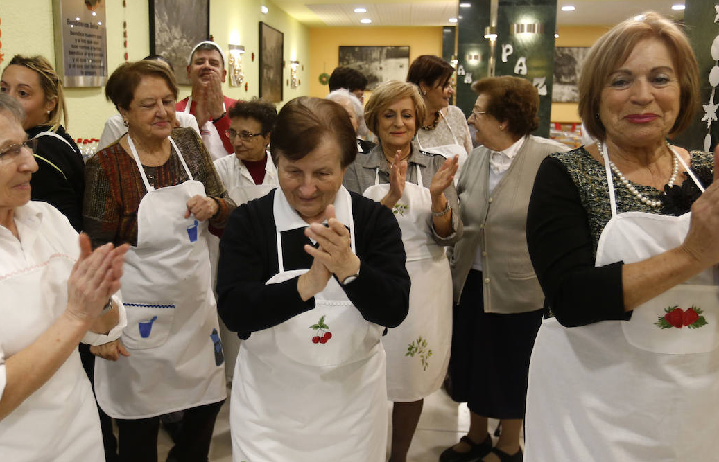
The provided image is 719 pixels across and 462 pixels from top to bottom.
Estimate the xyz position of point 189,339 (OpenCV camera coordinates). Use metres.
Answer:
(-0.66, 0.42, 2.35)

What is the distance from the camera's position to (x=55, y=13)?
4.58m

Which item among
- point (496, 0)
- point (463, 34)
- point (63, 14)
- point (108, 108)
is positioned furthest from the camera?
point (463, 34)

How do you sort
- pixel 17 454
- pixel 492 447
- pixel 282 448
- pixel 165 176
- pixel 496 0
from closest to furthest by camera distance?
pixel 17 454
pixel 282 448
pixel 165 176
pixel 492 447
pixel 496 0

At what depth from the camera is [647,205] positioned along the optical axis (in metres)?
1.42

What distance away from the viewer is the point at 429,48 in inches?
664

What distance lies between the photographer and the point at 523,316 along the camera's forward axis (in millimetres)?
2774

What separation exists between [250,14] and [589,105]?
9981 mm

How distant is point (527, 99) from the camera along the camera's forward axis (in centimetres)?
271

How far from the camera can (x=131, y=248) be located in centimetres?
220

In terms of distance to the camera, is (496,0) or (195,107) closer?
(195,107)

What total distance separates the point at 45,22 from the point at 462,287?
3761mm

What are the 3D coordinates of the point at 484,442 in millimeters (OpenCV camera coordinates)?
(627, 1061, 3113)

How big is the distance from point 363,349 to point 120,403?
1183 millimetres

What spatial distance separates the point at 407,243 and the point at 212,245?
950 millimetres

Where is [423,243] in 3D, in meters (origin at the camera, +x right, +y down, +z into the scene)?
(0.27, 0.05, 2.56)

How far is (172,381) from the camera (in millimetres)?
2329

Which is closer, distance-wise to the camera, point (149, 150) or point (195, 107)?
point (149, 150)

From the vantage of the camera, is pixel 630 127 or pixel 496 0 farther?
pixel 496 0

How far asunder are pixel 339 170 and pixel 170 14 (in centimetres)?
614

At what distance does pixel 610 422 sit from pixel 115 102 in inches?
77.3

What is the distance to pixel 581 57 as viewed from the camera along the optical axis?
16.1 metres

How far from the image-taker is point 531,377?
65.2 inches
